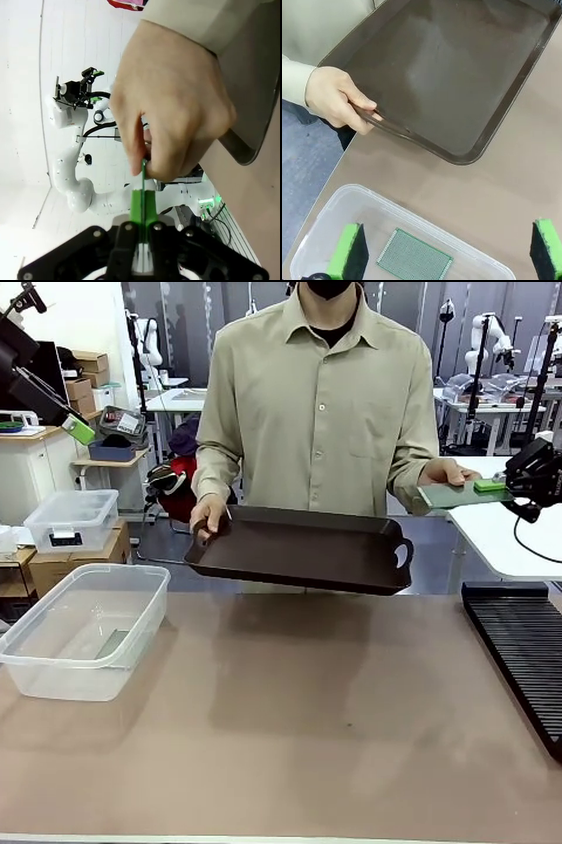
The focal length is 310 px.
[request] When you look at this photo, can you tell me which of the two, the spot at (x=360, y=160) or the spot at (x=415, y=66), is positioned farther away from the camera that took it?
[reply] the spot at (x=360, y=160)
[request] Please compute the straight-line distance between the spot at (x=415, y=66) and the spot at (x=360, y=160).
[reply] 224 mm
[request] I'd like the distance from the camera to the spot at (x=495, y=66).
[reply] 518 mm
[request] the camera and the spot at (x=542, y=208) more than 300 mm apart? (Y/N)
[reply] Y
